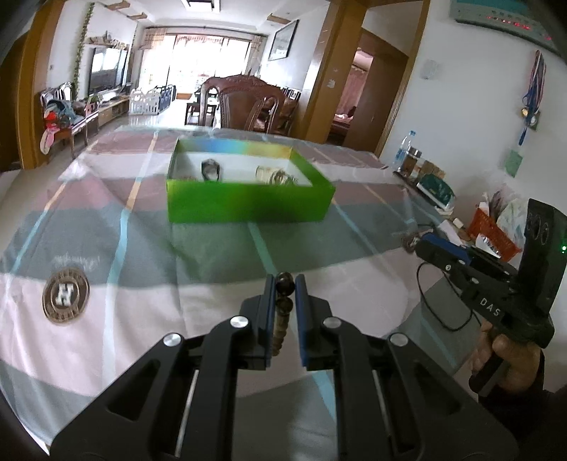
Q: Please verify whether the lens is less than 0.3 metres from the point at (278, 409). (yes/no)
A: yes
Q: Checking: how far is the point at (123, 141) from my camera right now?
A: 0.492 metres
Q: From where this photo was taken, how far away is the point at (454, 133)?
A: 0.764 metres
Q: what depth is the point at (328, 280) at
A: 0.296 metres
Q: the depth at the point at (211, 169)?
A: 0.424 metres
